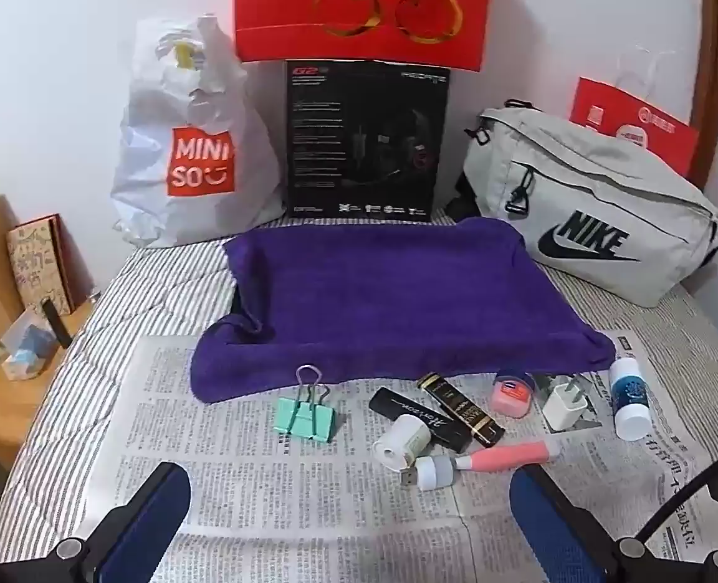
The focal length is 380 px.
Depth estimate for the spot at pixel (484,179), please.

0.519 meters

Please report the distance between the lens and the spot at pixel (500,299).

0.409 meters

Depth of the spot at pixel (70,542) from the viewer?

0.053 meters

Estimate the distance from the camera to the spot at pixel (283,314).

0.371 meters

